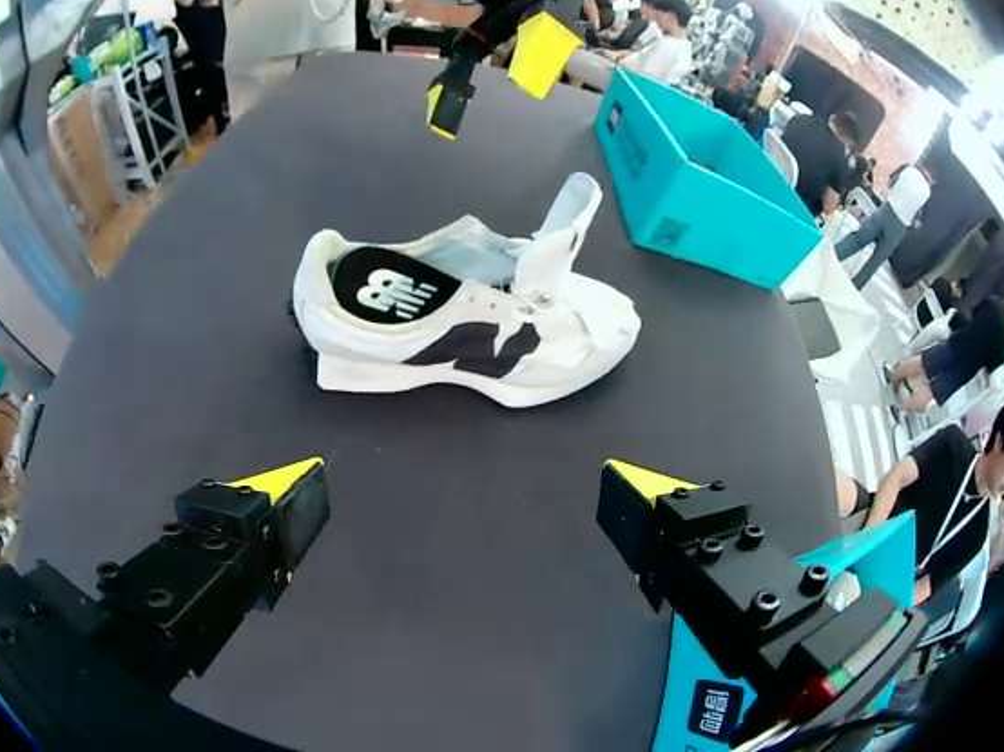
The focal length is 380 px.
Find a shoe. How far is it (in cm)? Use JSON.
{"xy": [488, 312], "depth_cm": 24.3}
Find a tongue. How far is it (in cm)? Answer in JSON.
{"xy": [544, 261], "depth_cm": 21.1}
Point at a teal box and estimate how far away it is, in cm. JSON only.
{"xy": [702, 194], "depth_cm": 36.9}
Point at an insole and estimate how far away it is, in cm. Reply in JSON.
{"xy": [379, 285], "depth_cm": 26.1}
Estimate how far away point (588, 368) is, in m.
0.30
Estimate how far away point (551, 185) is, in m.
0.50
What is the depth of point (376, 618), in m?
0.20
